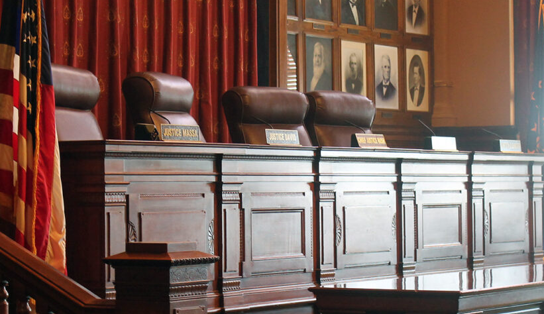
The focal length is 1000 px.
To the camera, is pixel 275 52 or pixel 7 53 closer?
pixel 7 53

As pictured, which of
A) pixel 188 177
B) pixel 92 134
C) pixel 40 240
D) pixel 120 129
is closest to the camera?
pixel 40 240

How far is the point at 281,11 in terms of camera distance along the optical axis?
820cm

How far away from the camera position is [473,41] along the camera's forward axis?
33.7 feet

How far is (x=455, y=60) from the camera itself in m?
10.4

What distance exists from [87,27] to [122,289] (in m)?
4.30

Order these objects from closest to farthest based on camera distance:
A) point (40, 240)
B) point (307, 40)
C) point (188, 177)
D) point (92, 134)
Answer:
point (40, 240) < point (188, 177) < point (92, 134) < point (307, 40)

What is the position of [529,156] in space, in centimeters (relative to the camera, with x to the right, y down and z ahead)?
(189, 0, 743)

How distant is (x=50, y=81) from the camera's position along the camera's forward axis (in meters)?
4.26

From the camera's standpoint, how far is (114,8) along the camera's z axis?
708 cm

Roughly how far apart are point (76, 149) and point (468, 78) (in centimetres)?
651

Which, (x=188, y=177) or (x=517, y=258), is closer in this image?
(x=188, y=177)

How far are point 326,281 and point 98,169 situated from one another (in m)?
1.65

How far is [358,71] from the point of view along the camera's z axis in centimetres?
952

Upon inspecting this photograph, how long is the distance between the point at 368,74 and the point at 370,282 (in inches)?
231

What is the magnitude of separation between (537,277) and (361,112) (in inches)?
137

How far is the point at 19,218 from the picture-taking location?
3.91m

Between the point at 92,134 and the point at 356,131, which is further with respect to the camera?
the point at 356,131

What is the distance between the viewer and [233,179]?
16.5 feet

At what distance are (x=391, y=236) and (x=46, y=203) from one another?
256 centimetres

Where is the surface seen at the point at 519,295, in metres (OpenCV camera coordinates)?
(0.95, 0.53, 3.87)

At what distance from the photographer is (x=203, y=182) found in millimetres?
4912

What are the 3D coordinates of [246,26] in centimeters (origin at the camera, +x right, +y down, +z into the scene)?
(-20, -104, 797)
